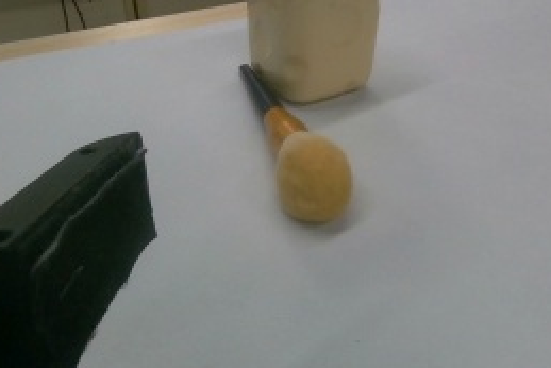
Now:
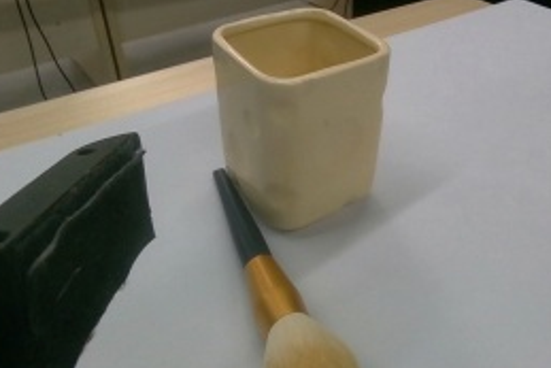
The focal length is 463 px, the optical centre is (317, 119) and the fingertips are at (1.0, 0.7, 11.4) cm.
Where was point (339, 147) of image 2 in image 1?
[342, 30]
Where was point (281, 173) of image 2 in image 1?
[297, 46]
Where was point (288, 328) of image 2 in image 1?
[296, 136]
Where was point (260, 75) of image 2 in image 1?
out of view
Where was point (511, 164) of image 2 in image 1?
[492, 76]
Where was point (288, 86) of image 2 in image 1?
out of view
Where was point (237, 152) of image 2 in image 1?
[261, 38]
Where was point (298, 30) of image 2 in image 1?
out of view
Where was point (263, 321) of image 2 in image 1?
[276, 145]
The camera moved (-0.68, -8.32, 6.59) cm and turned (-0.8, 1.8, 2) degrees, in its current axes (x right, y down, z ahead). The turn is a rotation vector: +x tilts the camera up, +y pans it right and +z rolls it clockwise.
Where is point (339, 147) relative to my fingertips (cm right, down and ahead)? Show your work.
Match in image 1: (342, 30)
Lens distortion: small
With the camera's turn undone = (342, 30) rotated by (0.8, -1.8, -2) degrees = (324, 23)
Shift in y = 23 - 147 = -124 px
Pixels from centre = 23 - 119 = -96 px
Depth = (focal length * move down - pixels from centre * move ahead) / shift = (463 * (-8.32) - (-96) * 6.59) / (-124) = (-3852.16 - (-632.64)) / (-124) = -3219.52 / (-124) = 26.0 cm
Right of the camera = (x - centre x) * depth / focal length = (339 - 317) * 26.0 / 463 = 1.2 cm
Down from the camera = (y - centre y) * depth / focal length = (147 - 119) * 26.0 / 463 = 1.6 cm
Offset = (right, down, depth) - fingertips = (1.2, 1.6, 26.0) - (1.0, 0.7, 11.4) = (0.2, 0.9, 14.6) cm
Would the fingertips close on that exact spot? no
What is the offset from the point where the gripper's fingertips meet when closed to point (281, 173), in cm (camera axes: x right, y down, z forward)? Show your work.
Match in image 1: (297, 46)
Lens distortion: small
With the camera's turn undone = (297, 46) rotated by (0.8, -1.8, -2) degrees = (280, 40)
Shift in y = 40 - 173 = -133 px
Pixels from centre = 40 - 119 = -79 px
Depth = (focal length * move down - pixels from centre * move ahead) / shift = (463 * (-8.32) - (-79) * 6.59) / (-133) = (-3852.16 - (-520.61)) / (-133) = -3331.55 / (-133) = 25.0 cm
Right of the camera = (x - centre x) * depth / focal length = (281 - 317) * 25.0 / 463 = -1.9 cm
Down from the camera = (y - centre y) * depth / focal length = (173 - 119) * 25.0 / 463 = 2.9 cm
Offset = (right, down, depth) - fingertips = (-1.9, 2.9, 25.0) - (1.0, 0.7, 11.4) = (-2.9, 2.2, 13.6) cm
Would the fingertips close on that exact spot? no
